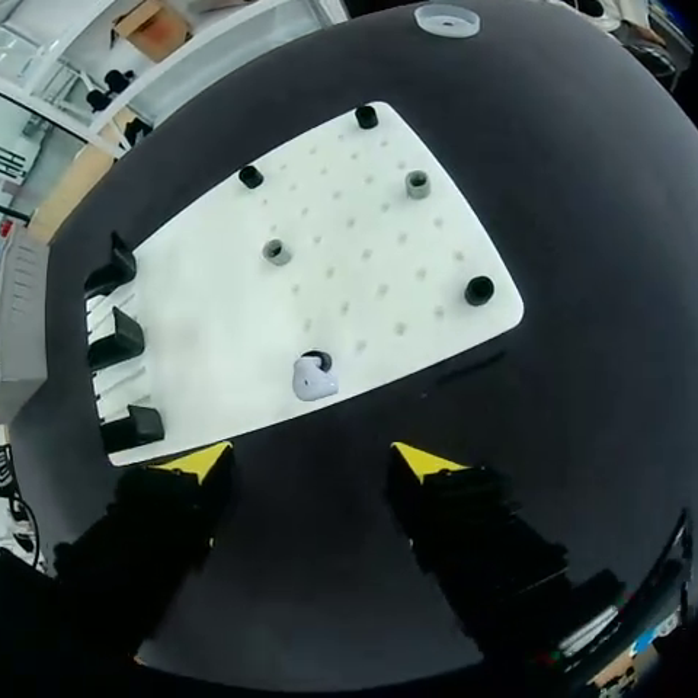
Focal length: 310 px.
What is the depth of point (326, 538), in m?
0.141
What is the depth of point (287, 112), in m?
0.186
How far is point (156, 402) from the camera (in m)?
0.181
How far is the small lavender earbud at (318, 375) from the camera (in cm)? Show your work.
True size ~ 1.7 cm
Opposite edges: (293, 375), (335, 375)
Size in the image = 335 - 293 = 42 px
Distance from the camera = focal length * true size / size in the image = 310 * 1.7 / 42 = 12.5 cm
